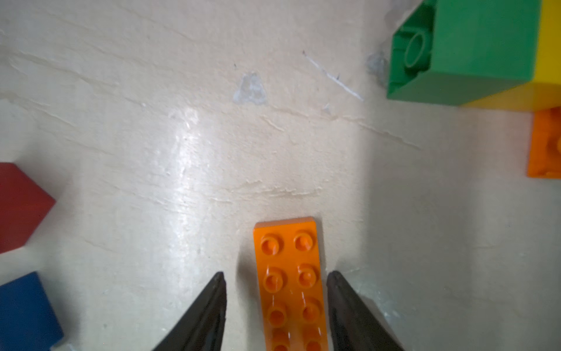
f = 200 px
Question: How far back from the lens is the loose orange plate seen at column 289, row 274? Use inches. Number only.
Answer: 3.8

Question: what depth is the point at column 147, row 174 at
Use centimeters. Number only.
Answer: 10.7

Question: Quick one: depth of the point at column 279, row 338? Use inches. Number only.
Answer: 3.8

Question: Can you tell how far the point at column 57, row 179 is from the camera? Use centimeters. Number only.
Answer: 10.8

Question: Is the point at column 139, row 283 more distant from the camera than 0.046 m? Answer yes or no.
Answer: Yes

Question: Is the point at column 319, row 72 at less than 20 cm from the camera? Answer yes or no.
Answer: Yes

